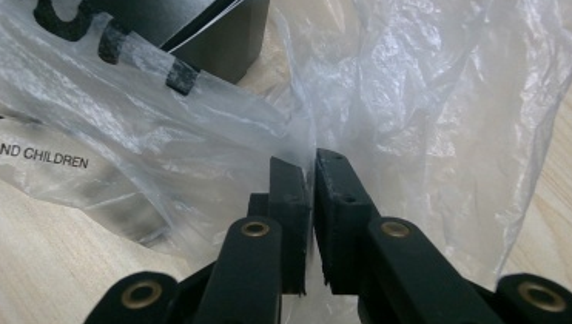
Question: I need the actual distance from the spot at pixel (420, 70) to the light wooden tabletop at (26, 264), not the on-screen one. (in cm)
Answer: Approx. 17.1cm

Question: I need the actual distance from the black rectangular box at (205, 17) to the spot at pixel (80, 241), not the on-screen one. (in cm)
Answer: Approx. 9.0cm

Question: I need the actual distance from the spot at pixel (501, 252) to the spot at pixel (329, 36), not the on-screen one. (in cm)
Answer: Approx. 11.6cm

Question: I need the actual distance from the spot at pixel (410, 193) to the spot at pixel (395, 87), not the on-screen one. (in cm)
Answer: Approx. 4.6cm

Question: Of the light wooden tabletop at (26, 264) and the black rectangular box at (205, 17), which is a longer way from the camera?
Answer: The light wooden tabletop

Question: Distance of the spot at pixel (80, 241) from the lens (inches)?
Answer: Approx. 4.6in

